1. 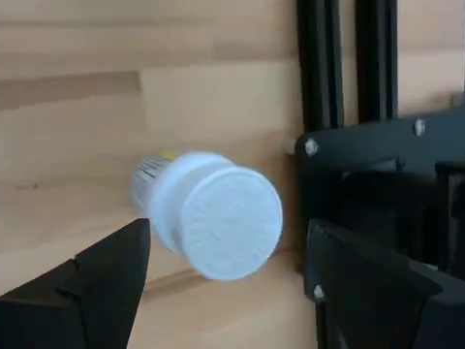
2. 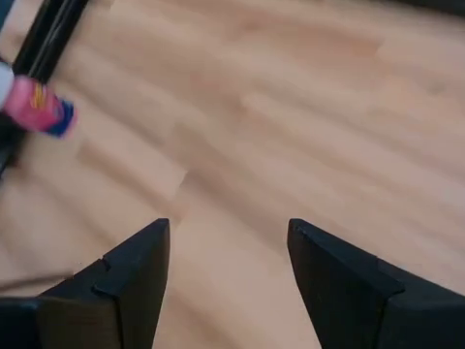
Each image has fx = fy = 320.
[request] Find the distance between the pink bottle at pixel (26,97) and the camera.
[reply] 0.246 meters or so.
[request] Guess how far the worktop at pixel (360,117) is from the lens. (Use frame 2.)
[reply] Roughly 0.331 meters from the viewpoint.
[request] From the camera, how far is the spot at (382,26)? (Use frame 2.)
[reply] 0.337 meters.
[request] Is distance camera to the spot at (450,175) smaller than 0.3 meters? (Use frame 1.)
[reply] yes
